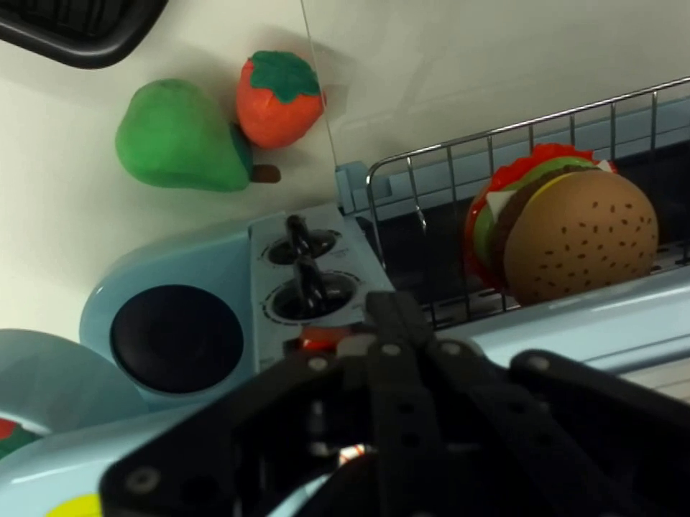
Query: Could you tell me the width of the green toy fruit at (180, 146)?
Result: 72 mm
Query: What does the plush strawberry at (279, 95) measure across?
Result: 49 mm
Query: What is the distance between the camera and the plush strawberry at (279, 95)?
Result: 288 mm
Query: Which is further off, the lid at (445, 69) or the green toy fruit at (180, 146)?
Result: The lid
